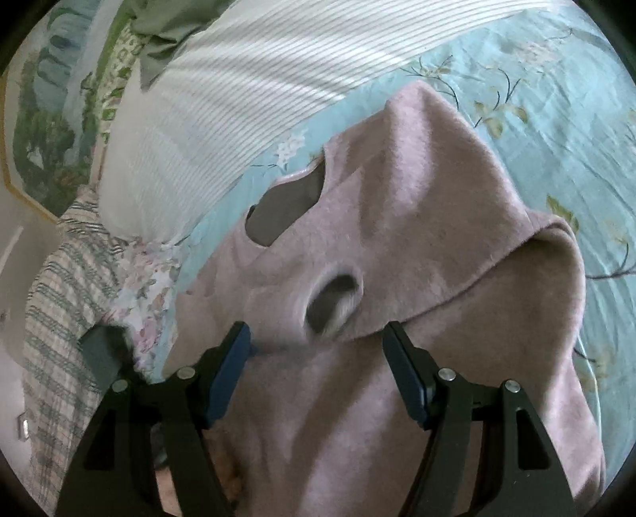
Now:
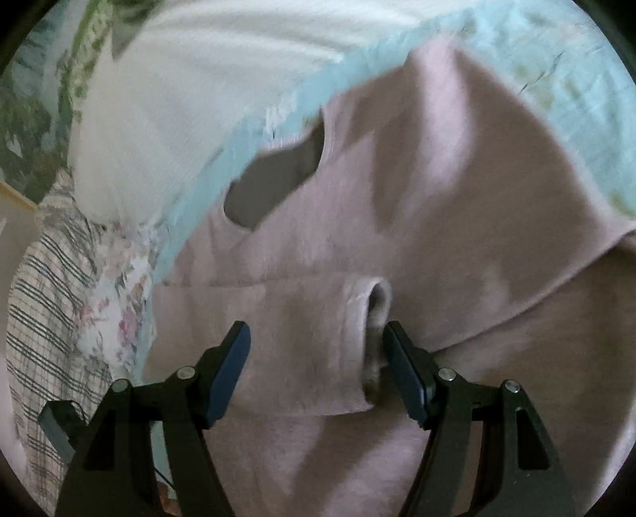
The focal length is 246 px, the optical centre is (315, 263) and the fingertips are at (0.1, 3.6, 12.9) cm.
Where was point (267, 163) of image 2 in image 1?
[281, 192]
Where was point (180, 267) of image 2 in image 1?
[202, 280]
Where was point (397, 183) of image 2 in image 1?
[377, 208]
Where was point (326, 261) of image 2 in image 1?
[324, 270]
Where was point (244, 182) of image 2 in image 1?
[261, 207]
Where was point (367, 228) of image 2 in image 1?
[355, 243]
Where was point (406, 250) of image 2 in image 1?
[380, 257]
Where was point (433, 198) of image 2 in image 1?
[400, 217]
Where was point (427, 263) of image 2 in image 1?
[394, 265]
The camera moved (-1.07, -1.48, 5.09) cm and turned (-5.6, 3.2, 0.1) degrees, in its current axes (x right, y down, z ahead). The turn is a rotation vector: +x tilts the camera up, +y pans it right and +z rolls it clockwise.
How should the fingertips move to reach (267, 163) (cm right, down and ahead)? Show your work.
Match in image 1: (281, 192)
Lens distortion: small
Corrected for the turn = (281, 192) rotated by (5.6, -3.2, -0.1) degrees = (265, 164)
Disparity in x = 265 - 267 = -2 px, too small to triangulate
Estimated depth ~ 22.9 cm
Right of the camera ~ -4.8 cm
Down from the camera ~ -10.0 cm
From the fingertips = (right, down, depth) - fingertips = (-4.8, -10.0, 22.9) - (0.1, 3.6, 12.9) = (-4.9, -13.6, 10.0) cm
If I closed now, would that point be between the fingertips? no
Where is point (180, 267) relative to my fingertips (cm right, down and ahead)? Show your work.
Match in image 1: (202, 280)
Lens distortion: too large to triangulate
Estimated depth ~ 30.8 cm
Right of the camera ~ -19.0 cm
Down from the camera ~ 0.7 cm
From the fingertips = (right, down, depth) - fingertips = (-19.0, 0.7, 30.8) - (0.1, 3.6, 12.9) = (-19.1, -2.9, 17.9) cm
If I closed now, would that point be between the fingertips? no
